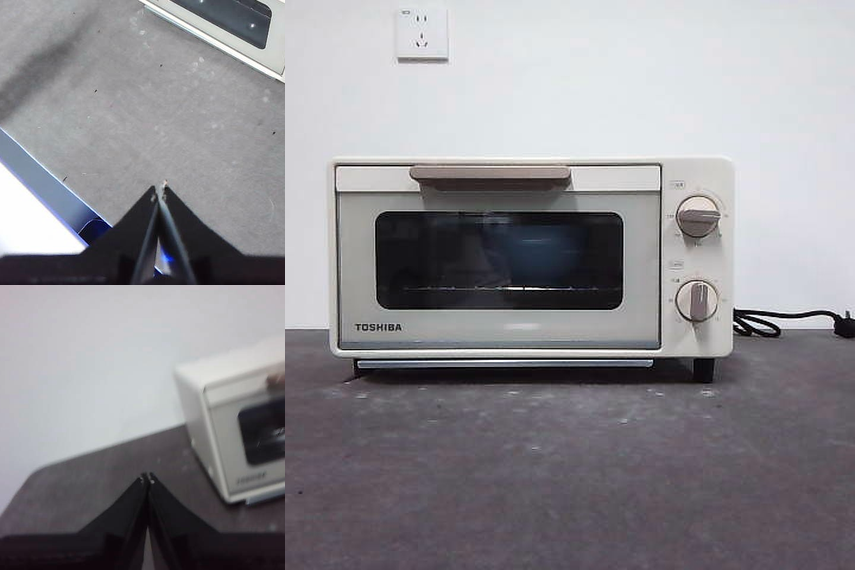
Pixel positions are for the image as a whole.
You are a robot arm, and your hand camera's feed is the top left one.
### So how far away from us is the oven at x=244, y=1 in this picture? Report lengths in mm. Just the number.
371

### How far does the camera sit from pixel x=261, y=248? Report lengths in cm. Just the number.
41.4

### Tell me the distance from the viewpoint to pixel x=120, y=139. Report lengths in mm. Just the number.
511

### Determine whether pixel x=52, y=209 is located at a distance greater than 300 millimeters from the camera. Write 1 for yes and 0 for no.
1

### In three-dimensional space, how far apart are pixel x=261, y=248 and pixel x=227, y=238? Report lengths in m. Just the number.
0.045

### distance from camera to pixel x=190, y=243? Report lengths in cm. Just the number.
8.5

